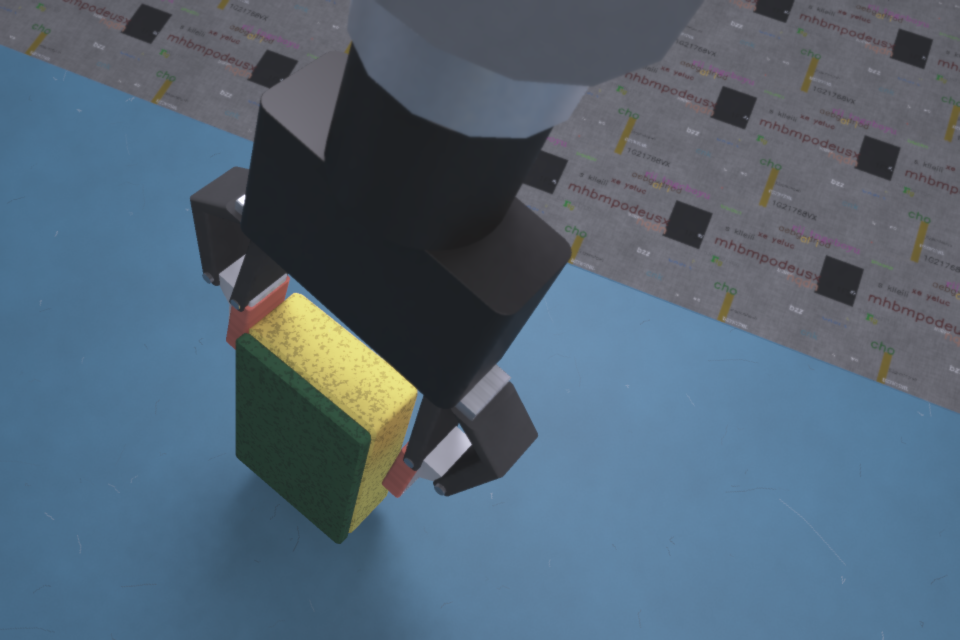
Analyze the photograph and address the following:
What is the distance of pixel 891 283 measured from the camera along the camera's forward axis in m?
1.51

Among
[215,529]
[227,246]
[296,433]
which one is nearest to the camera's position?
[227,246]

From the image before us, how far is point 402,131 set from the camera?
22.6 cm

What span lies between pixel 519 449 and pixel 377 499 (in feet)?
0.45

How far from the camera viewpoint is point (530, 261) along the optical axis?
0.27 metres

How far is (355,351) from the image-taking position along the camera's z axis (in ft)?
1.27

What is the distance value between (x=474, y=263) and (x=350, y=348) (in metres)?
0.13

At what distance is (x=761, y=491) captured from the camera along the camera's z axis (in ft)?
1.59

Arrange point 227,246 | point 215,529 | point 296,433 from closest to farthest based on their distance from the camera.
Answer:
1. point 227,246
2. point 296,433
3. point 215,529

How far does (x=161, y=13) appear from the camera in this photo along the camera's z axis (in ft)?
5.59

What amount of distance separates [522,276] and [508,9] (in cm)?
10.4

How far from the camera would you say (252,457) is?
44.7cm

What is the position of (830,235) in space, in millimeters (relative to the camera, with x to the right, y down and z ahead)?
(549, -132, 1544)

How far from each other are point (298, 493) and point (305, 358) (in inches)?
3.38

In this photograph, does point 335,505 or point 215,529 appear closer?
point 335,505

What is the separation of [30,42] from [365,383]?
155.9 cm

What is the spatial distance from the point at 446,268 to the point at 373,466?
159 millimetres

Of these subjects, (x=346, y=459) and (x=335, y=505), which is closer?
(x=346, y=459)

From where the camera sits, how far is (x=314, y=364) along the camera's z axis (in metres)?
0.38

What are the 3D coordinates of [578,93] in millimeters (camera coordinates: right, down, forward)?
(22, -51, 220)

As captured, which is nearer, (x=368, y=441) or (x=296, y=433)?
(x=368, y=441)

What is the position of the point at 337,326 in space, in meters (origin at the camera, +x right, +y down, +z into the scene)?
(-0.057, 0.003, 0.392)

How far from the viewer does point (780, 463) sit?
1.609 feet
